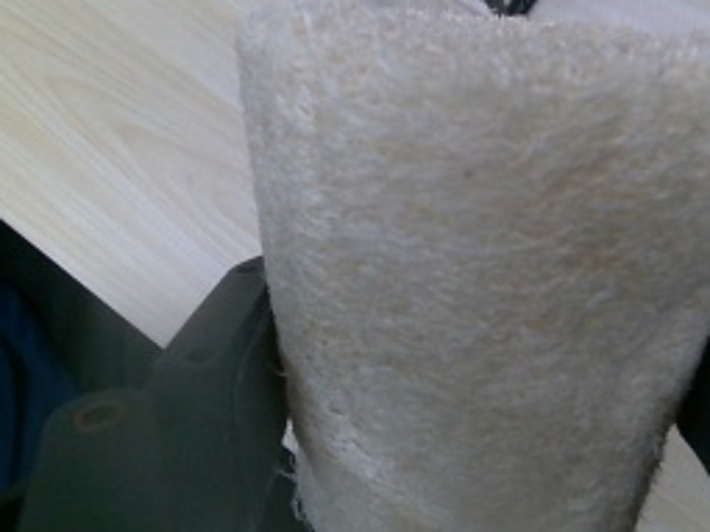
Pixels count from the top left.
**Check which of the point at [393, 530] and the sponge @ [499, 299] is farther from the camera.**
point at [393, 530]

**Distance of the sponge @ [499, 299] relative to the point at [669, 352], in centimeters?**
2.3

**Does the point at [193, 1] appear deeper in the image than the point at [148, 421]? Write 1 for yes and 0 for no.**
1

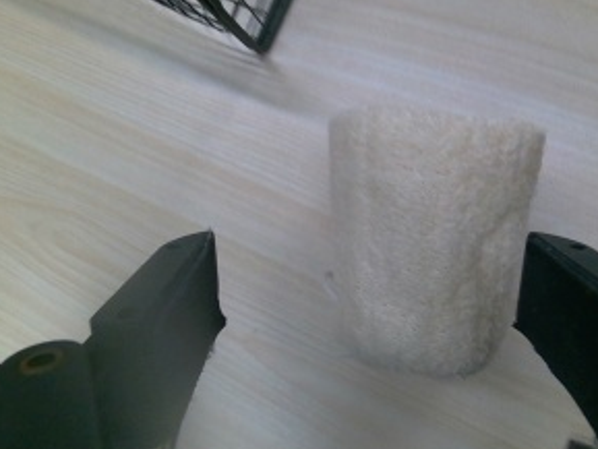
**Check which of the point at [553, 54] and the cream fuzzy block @ [435, 236] is farther from the camera.**
point at [553, 54]

**Distance of the cream fuzzy block @ [435, 236] relative to the point at [553, 54], in centimeters?**
10.6

**Does the point at [530, 416] appear deeper in the image than the point at [106, 67]? Write 1 for yes and 0 for no.**
0

